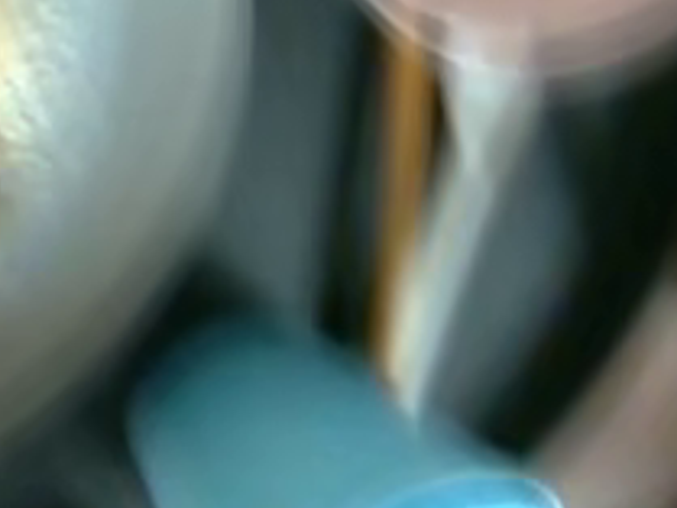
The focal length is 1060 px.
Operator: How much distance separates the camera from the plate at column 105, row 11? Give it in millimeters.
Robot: Around 209 millimeters
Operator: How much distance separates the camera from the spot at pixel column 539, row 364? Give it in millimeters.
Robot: Around 339 millimeters
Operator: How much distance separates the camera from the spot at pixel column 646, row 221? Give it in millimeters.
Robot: Around 326 millimeters
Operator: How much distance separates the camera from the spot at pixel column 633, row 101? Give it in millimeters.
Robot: Around 310 millimeters
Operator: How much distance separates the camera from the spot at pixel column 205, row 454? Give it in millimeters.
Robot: Around 242 millimeters
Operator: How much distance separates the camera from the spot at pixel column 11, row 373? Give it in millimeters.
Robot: Around 223 millimeters
